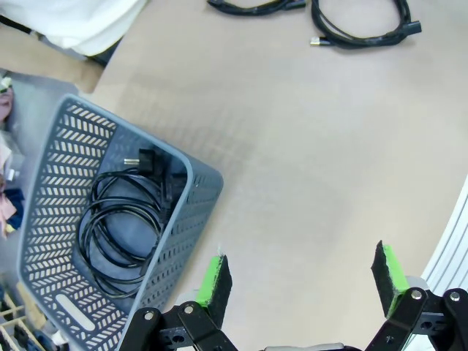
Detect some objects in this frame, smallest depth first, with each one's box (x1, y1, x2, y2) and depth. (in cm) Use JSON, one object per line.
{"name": "black cable", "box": [311, 0, 422, 49], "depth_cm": 30.2}
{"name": "blue-gray plastic basket", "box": [18, 95, 223, 351], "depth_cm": 34.4}
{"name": "black cable", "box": [76, 168, 169, 298], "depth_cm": 36.2}
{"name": "white cloth", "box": [0, 0, 146, 56], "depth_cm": 38.3}

